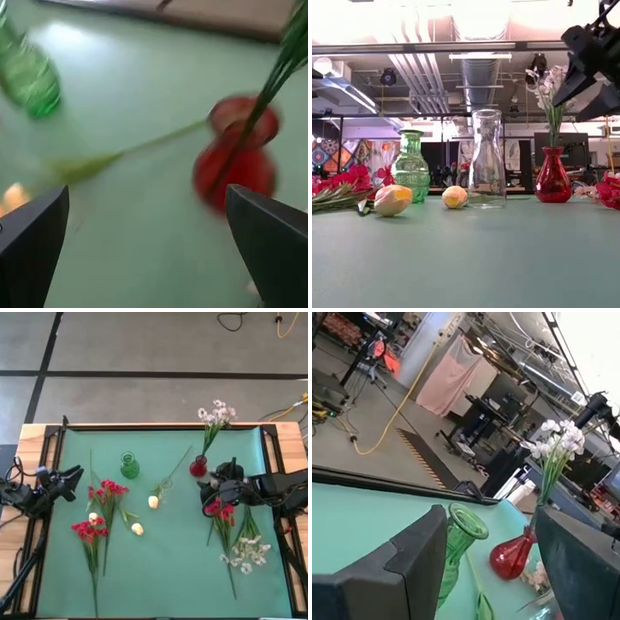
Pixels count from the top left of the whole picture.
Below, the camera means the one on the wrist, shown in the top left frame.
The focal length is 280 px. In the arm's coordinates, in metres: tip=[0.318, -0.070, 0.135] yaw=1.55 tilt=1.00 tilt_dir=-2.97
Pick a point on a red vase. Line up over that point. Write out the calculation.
Red vase: at (237, 158)
Spot straight below the gripper: (191, 272)
Offset right in the picture ≈ 0.046 m
Offset up in the picture ≈ 0.059 m
Picture right, in the arm's axes = (cos(yaw), sin(yaw)) = (cos(1.55), sin(1.55)) = (0.021, 1.000)
Picture up, in the arm's axes = (-sin(yaw), cos(yaw)) = (-1.000, 0.021)
Move = offset right * picture right + offset up * picture up = 0.046 * (0.021, 1.000) + 0.059 * (-1.000, 0.021) = (-0.058, 0.047) m
Target = tip + move = (0.318, -0.070) + (-0.058, 0.047) = (0.260, -0.023) m
Distance to move = sqrt((-0.058)^2 + 0.047^2) = 0.075 m
Lined up before moving (within 0.02 m)? 0.075 >= 0.02, so no
